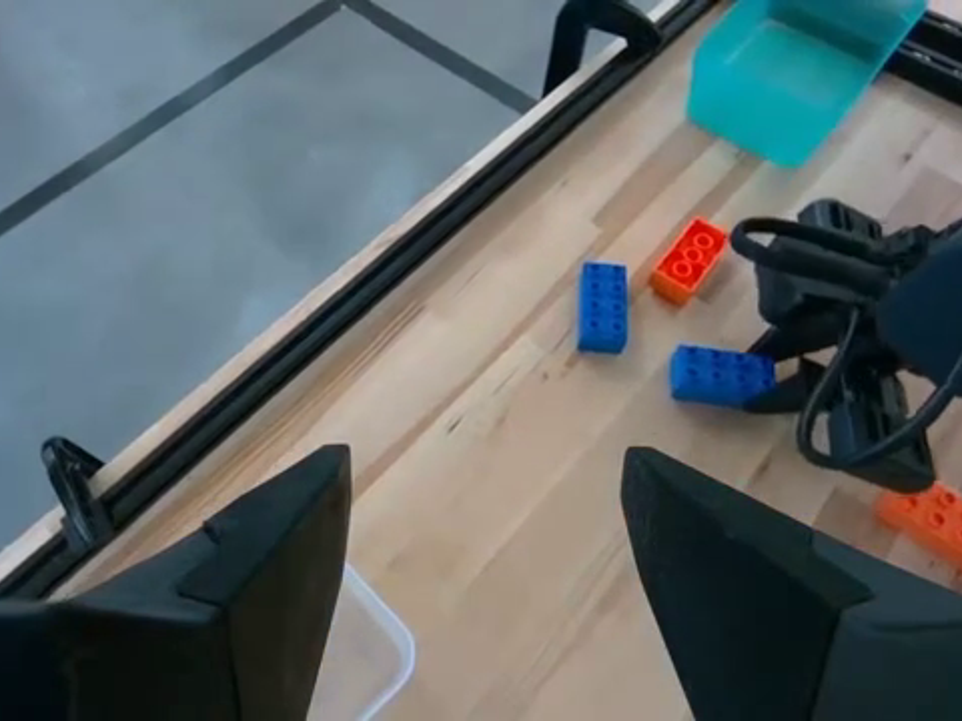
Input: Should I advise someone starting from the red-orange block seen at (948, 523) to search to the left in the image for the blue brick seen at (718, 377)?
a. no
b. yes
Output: b
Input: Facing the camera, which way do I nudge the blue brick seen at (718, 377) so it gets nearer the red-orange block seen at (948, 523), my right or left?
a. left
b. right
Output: a
